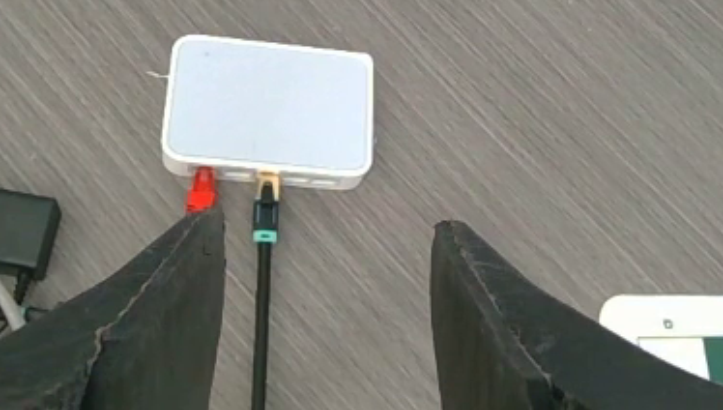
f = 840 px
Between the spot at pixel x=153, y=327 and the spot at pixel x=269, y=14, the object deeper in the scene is the spot at pixel x=269, y=14.
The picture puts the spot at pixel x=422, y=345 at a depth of 42.0 cm.
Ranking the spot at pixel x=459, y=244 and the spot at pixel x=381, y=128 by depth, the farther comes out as the spot at pixel x=381, y=128.
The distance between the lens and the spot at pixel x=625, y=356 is 8.6 cm.
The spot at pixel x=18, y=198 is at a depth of 37.5 cm.
